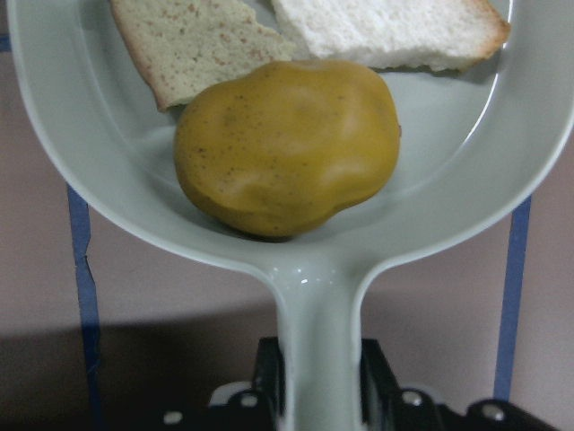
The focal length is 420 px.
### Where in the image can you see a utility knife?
I can't tell, because I don't see any utility knife.

